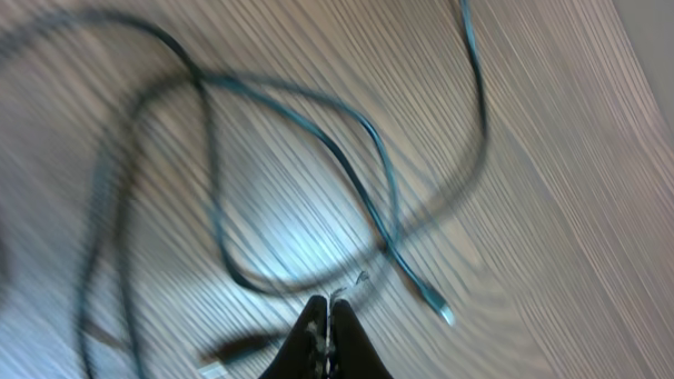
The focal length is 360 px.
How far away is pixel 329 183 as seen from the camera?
24.0cm

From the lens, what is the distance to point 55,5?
185 millimetres

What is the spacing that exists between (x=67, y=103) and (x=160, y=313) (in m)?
0.126

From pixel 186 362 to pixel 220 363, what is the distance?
20mm

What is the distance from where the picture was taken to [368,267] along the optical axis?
9.90 inches

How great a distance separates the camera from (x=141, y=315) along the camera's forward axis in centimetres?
20.3

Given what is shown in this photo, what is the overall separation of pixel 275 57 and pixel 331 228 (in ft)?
0.379

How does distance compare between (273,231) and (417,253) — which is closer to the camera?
(273,231)

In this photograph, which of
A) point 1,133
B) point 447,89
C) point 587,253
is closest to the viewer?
point 1,133

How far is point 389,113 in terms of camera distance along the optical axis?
0.835 ft

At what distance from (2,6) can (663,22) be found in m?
0.527

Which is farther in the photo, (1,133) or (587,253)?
(587,253)

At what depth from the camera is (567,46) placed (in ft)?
1.027

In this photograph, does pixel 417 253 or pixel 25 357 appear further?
pixel 417 253

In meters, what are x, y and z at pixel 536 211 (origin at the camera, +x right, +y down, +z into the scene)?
(0.168, 0.019, 0.304)

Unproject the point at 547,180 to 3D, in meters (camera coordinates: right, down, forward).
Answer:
(0.180, -0.008, 0.308)

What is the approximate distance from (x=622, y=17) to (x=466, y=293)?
299 millimetres

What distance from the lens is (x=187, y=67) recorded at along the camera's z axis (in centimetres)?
20.8

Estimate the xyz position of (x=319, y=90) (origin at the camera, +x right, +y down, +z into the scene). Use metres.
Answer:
(-0.011, -0.065, 0.236)

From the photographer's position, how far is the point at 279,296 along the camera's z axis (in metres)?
0.230

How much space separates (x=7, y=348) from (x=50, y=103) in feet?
0.418

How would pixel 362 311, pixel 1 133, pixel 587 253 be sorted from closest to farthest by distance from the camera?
pixel 1 133
pixel 362 311
pixel 587 253

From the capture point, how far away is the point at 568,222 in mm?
317
